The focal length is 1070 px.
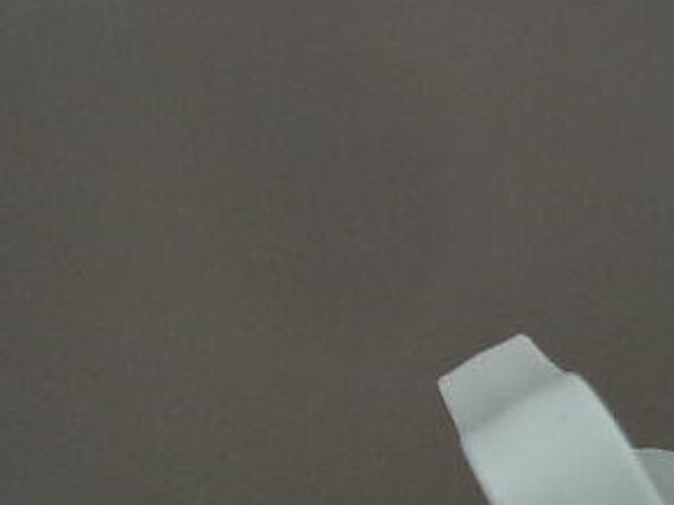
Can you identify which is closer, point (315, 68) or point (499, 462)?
point (499, 462)

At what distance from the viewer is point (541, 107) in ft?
1.169

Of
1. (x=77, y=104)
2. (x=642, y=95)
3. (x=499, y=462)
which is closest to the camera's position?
(x=499, y=462)

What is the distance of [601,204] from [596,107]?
3.3 cm

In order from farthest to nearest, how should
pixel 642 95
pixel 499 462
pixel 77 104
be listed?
pixel 77 104
pixel 642 95
pixel 499 462

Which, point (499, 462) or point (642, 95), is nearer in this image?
point (499, 462)

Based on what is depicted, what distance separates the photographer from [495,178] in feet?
1.173

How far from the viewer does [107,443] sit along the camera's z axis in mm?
370

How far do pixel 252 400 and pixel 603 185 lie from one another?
5.43 inches

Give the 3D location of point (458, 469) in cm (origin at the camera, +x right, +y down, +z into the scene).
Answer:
(4.0, 7.2, 35.6)

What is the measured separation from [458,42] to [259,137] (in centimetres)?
7.5

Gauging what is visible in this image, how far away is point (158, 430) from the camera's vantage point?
36.8cm

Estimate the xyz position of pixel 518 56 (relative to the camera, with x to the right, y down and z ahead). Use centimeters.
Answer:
(6.1, -6.6, 35.8)

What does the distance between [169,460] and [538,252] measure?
0.468ft

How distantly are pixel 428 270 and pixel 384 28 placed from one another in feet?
0.275

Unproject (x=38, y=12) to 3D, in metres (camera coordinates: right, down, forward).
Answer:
(-0.103, -0.083, 0.378)

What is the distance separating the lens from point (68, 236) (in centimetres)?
37.4

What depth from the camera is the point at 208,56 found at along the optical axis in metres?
0.371

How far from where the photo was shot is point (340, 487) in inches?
14.18

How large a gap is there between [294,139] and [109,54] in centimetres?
7.1

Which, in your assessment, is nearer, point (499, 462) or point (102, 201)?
point (499, 462)

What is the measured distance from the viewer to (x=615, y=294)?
0.351 metres

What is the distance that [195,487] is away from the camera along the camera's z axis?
36.6 cm
